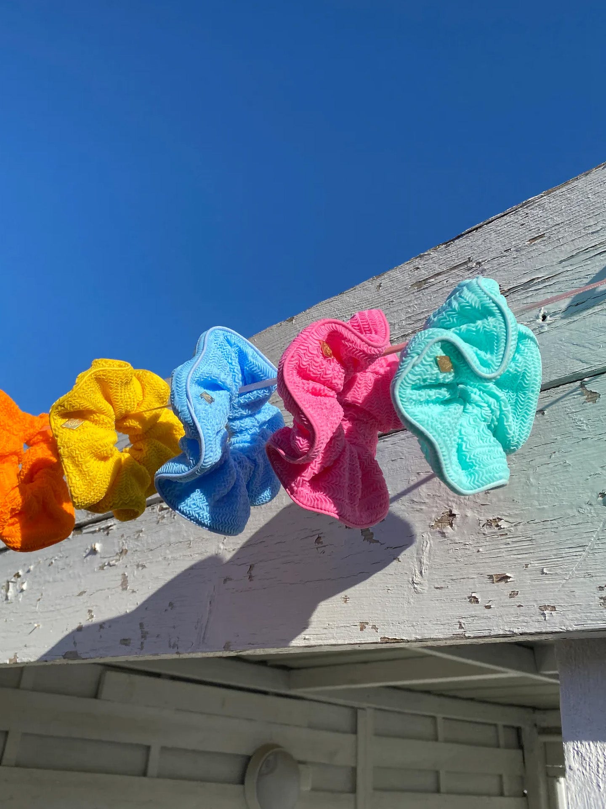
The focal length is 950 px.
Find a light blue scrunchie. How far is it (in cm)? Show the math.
Location: (469, 387)
Endpoints: (464, 493), (476, 278)
Size in the image = √((476 − 464)² + (493 − 278)²) = 215 px
Real size ≈ 13.0 cm
Distance from the camera = focal length × real size / size in the image = 950 × 13.0 / 215 = 57.4 cm
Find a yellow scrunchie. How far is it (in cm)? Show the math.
Location: (98, 437)
Endpoints: (109, 509), (120, 361)
Size in the image = √((120 − 109)² + (509 − 361)²) = 148 px
Real size ≈ 11.3 cm
Distance from the camera = focal length × real size / size in the image = 950 × 11.3 / 148 = 72.5 cm
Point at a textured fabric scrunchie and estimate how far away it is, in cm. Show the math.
Location: (336, 417)
Endpoints: (332, 516), (340, 320)
Size in the image = √((340 − 332)² + (516 − 320)²) = 196 px
Real size ≈ 12.8 cm
Distance from the camera = focal length × real size / size in the image = 950 × 12.8 / 196 = 62.0 cm
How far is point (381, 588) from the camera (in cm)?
68.9
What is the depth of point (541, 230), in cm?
72.2
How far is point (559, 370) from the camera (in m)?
0.664
